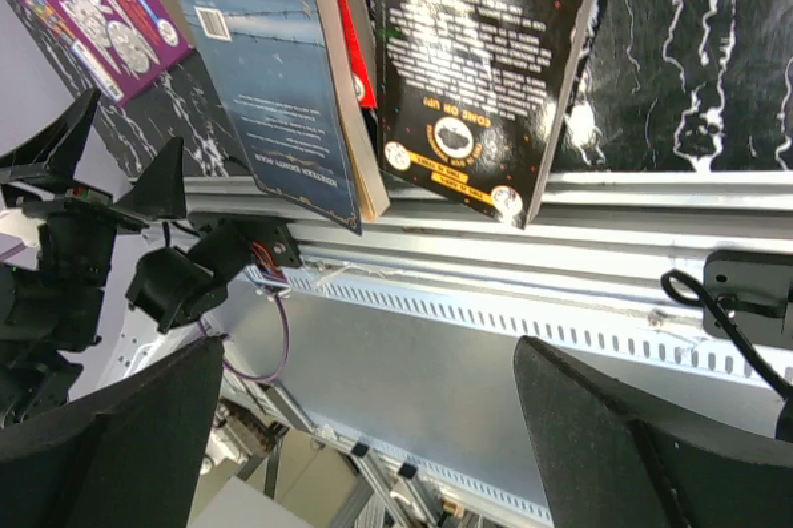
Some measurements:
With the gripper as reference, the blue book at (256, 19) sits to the left.
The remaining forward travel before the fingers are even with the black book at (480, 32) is 0.216 meters.
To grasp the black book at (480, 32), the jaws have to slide right.
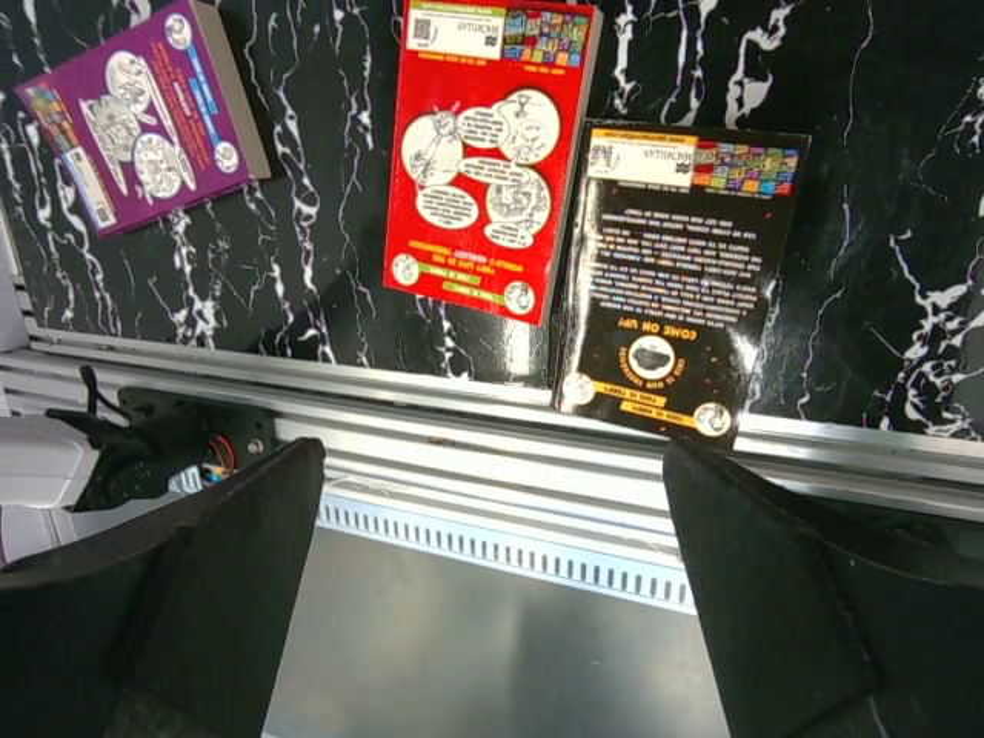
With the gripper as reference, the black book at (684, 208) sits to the right.
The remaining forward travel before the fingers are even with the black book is 0.228 meters.
